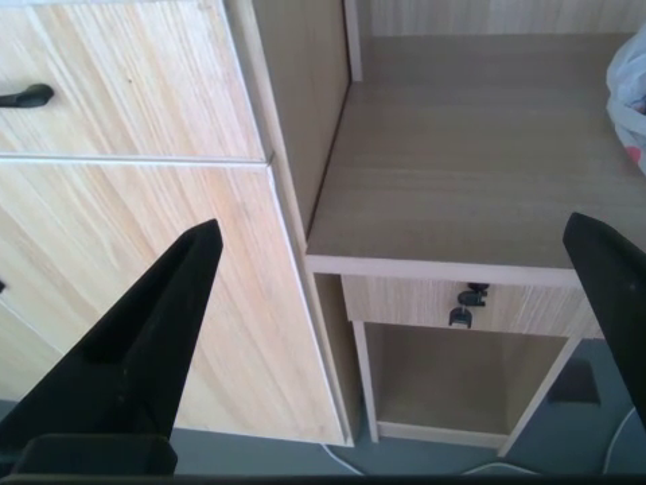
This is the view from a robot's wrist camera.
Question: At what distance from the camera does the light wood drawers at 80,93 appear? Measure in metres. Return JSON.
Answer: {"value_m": 0.329}

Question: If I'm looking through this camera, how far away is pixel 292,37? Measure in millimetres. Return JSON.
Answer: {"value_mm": 359}

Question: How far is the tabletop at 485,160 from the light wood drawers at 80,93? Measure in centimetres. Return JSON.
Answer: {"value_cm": 39.0}

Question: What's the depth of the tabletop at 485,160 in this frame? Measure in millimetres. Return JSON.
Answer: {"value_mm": 485}

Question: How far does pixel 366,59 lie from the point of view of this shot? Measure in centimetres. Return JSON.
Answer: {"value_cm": 64.7}

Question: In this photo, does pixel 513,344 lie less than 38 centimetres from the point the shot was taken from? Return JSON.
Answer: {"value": false}

